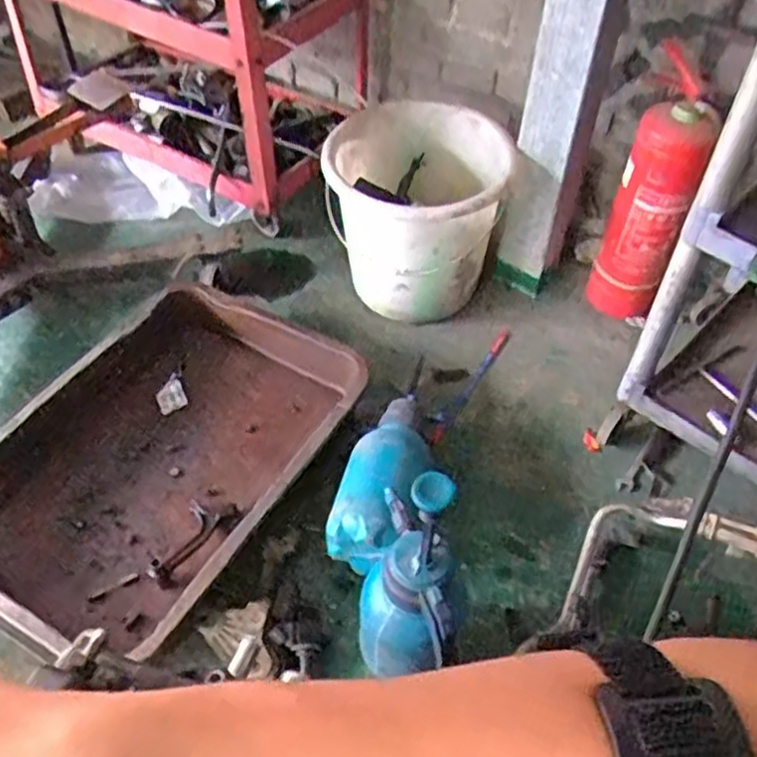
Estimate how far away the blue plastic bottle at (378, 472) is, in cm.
119.9
